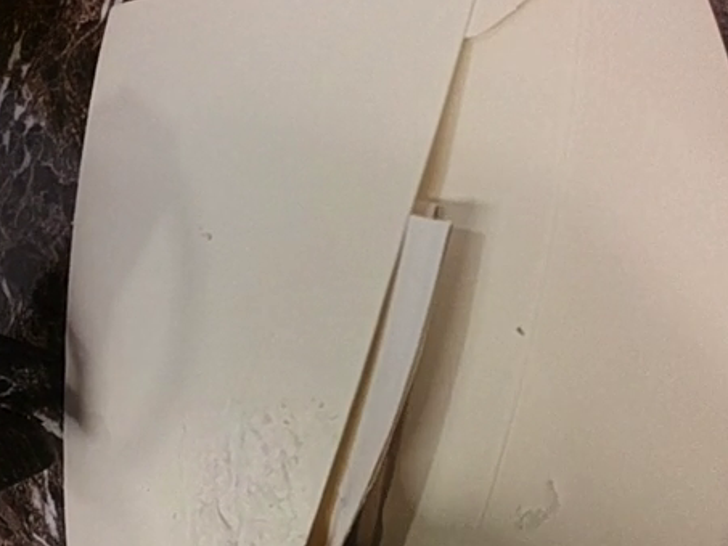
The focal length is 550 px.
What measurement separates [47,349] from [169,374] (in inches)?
2.16

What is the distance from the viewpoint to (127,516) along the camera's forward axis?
0.395 ft

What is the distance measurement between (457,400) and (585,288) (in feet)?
0.08

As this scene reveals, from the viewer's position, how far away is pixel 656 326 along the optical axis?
0.223 feet

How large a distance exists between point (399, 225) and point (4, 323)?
138 mm

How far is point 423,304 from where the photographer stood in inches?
3.29

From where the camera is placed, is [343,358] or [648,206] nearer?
[648,206]

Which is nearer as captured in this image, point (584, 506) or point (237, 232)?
point (584, 506)

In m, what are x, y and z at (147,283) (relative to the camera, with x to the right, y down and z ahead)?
(-0.047, 0.002, 0.113)

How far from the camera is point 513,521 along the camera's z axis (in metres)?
0.08

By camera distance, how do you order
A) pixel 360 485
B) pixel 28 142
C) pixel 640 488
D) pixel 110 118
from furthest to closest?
pixel 28 142 → pixel 110 118 → pixel 360 485 → pixel 640 488

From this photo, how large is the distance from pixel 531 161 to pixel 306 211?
3.8 cm

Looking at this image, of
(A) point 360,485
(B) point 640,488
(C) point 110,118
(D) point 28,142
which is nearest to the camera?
(B) point 640,488

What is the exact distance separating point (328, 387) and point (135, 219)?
5.9 centimetres

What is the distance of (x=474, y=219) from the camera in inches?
3.16

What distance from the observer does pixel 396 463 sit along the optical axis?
8.6cm

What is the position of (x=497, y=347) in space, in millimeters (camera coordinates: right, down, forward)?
(20, 11, 79)

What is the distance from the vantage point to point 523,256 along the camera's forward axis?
77 mm

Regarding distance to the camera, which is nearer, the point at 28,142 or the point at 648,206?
the point at 648,206

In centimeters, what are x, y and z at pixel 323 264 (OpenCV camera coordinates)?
(-0.7, -0.1, 9.2)

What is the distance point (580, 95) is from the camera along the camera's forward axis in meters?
0.07

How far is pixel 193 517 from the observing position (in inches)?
4.26

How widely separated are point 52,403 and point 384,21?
12.8cm
